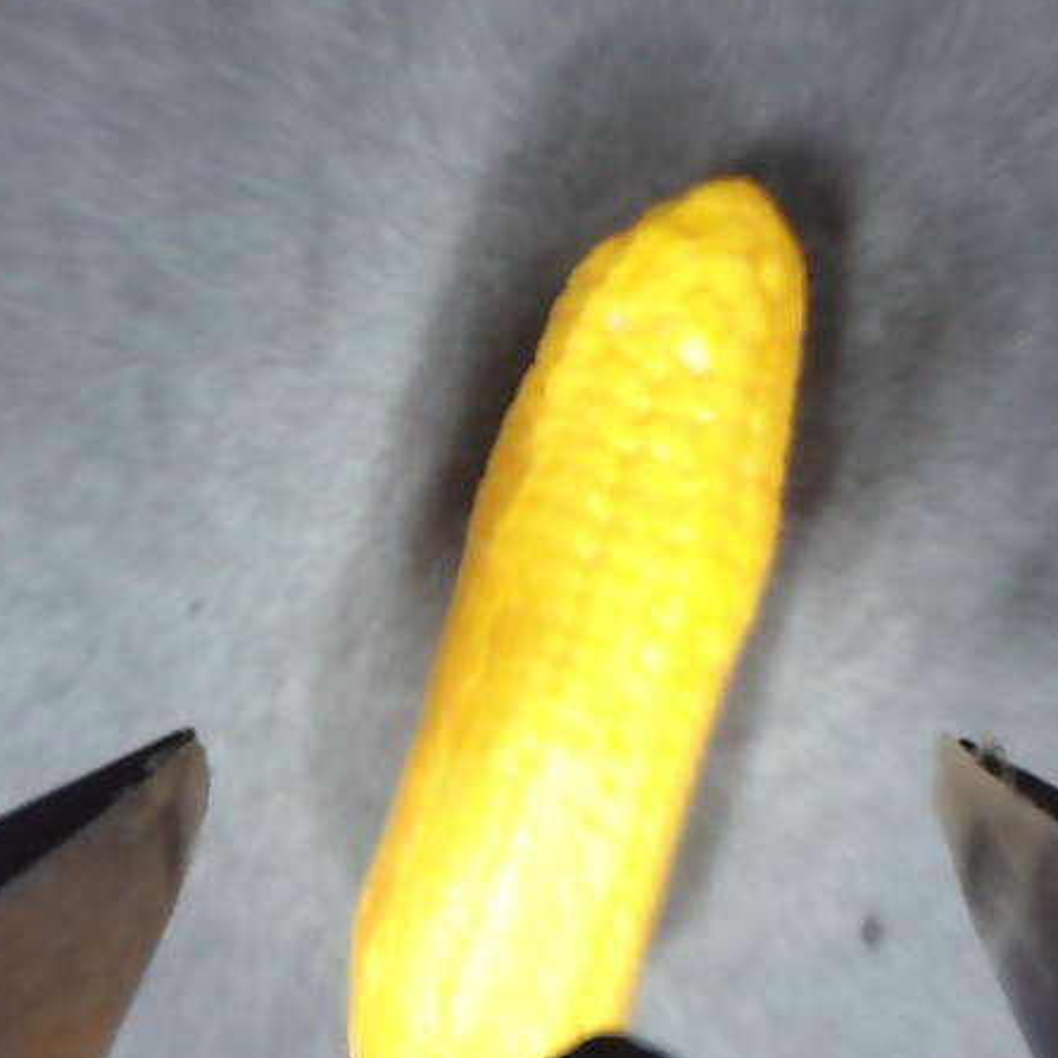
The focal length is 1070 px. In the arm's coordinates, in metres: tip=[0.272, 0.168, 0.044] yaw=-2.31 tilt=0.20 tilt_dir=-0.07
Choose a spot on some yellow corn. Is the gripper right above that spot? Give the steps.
Yellow corn: pixel (626, 517)
Where the gripper would land: (593, 762)
Error right in the picture ≈ 0.003 m
Error up in the picture ≈ 0.031 m
Picture right, in the arm's axes = (cos(yaw), sin(yaw)) = (cos(-2.31), sin(-2.31)) = (-0.674, -0.739)
Picture up, in the arm's axes = (-sin(yaw), cos(yaw)) = (0.739, -0.674)
Move = error right · picture right + error up · picture up = 0.003 · (-0.674, -0.739) + 0.031 · (0.739, -0.674) = (0.021, -0.023) m
New position = tip + move = (0.272, 0.168) + (0.021, -0.023) = (0.293, 0.145) m
Distance to move = √(0.021² + (-0.023)²) = 0.031 m
Lined up (within 0.02 m)? 0.031 ≥ 0.02, so no
